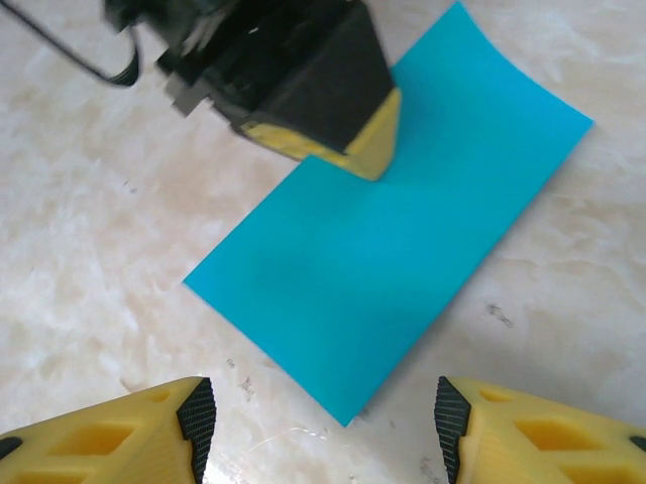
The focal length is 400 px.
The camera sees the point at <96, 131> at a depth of 294 millimetres.
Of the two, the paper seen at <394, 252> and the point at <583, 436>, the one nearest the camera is the point at <583, 436>.
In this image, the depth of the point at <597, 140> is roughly 208 millimetres.
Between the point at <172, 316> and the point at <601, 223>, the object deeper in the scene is the point at <172, 316>.
